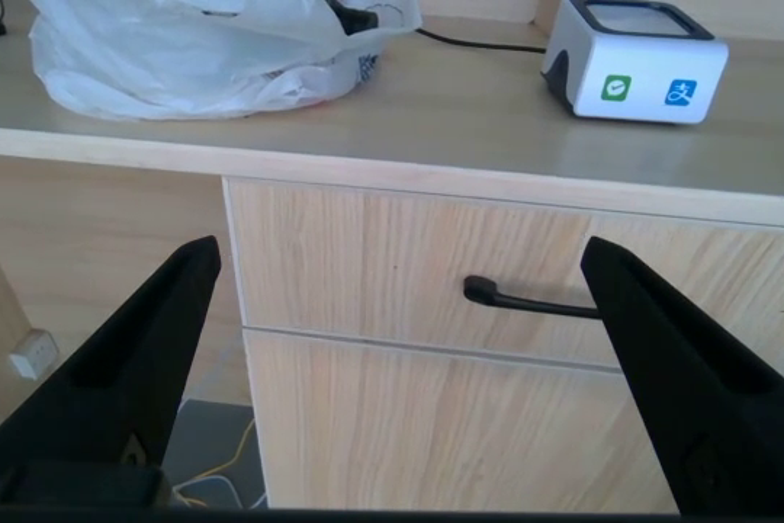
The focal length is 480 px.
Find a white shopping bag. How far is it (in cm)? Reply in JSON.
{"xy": [196, 57], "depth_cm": 27.9}
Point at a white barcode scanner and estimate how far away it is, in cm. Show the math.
Location: (636, 76)
Opposite edges: (545, 54), (727, 66)
Size in pixels = √((727 - 545)² + (66 - 54)²) = 182 px
Actual size ≈ 12.9 cm
Depth = focal length · actual size / size in pixels = 480 · 12.9 / 182 = 34.0 cm
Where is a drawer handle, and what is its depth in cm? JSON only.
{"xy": [530, 301], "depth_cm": 32.2}
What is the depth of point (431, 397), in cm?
41.2
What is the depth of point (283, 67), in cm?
30.1
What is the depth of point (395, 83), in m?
0.373
